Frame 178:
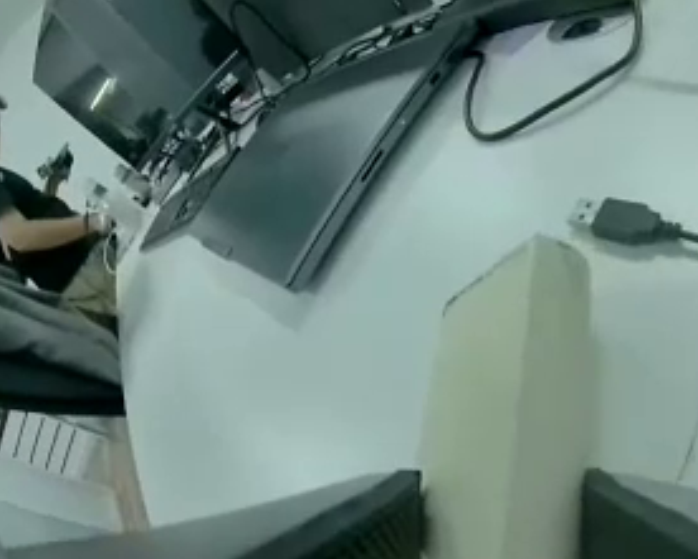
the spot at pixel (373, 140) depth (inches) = 10.1
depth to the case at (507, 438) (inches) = 3.6
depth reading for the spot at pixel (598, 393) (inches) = 3.9
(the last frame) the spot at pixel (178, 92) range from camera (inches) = 27.0
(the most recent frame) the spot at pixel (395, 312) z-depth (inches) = 7.5
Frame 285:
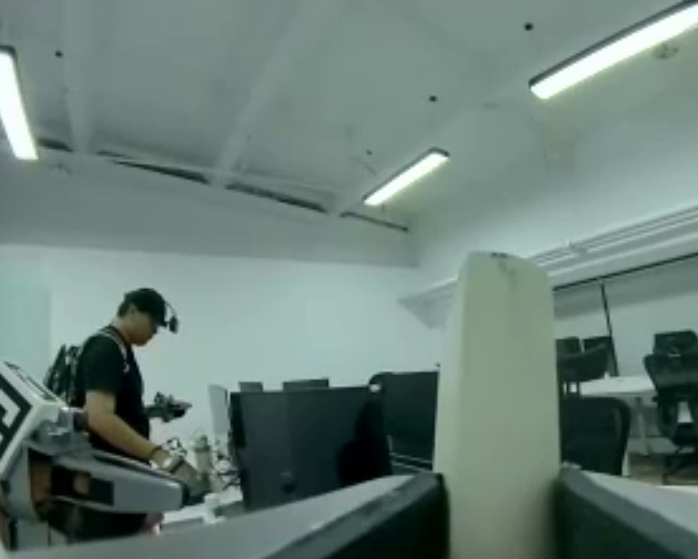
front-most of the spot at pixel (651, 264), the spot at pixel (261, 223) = spot at pixel (651, 264)
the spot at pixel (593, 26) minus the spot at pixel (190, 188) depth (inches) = -96.8
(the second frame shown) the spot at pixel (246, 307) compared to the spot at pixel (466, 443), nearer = spot at pixel (466, 443)
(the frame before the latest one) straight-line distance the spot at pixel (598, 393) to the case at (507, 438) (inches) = 1.5
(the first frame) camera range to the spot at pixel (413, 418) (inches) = 6.0
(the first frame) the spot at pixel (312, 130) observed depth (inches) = 14.4
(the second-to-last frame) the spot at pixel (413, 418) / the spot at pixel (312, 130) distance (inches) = 11.7
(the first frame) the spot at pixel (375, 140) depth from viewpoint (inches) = 10.1
